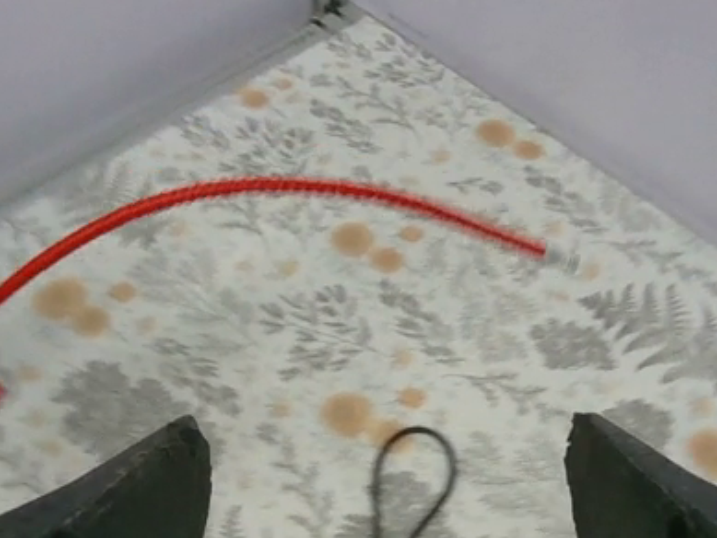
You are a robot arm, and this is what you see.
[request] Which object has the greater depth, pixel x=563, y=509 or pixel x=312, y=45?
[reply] pixel x=312, y=45
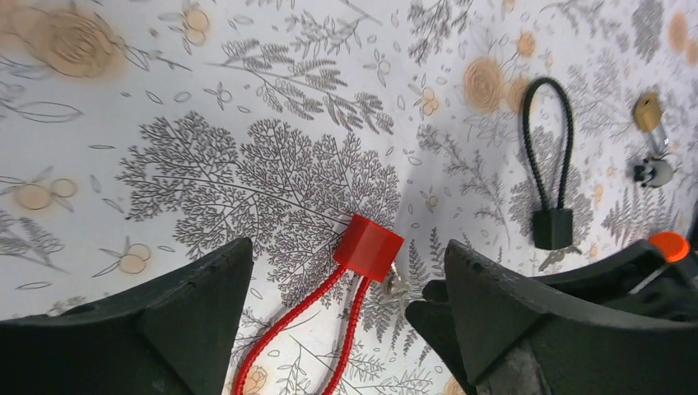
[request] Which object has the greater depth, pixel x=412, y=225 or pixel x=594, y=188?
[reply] pixel x=594, y=188
